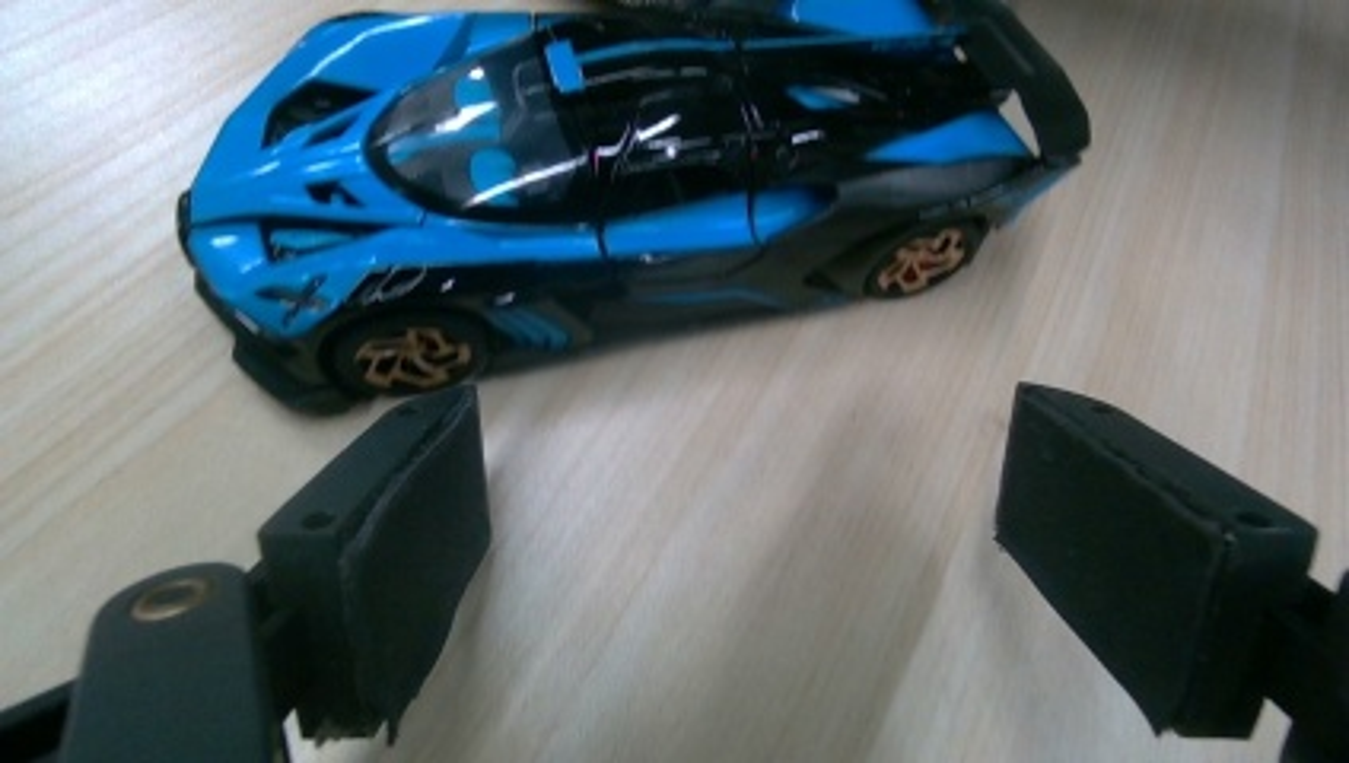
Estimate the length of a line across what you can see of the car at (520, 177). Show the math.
Actual span ≈ 15.0 cm
Edges: (184, 246), (1057, 69)
Span in the image = √((1057 - 184)² + (246 - 69)²) = 891 px
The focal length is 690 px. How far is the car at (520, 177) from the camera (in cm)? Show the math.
Distance = focal length × actual span / span in the image = 690 × 15.0 / 891 = 11.6 cm
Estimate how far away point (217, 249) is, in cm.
10.3
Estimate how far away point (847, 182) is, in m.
0.112
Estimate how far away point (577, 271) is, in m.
0.104
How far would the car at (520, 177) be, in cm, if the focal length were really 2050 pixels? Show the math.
Distance = focal length × actual span / span in the image = 2050 × 15.0 / 891 = 34.5 cm
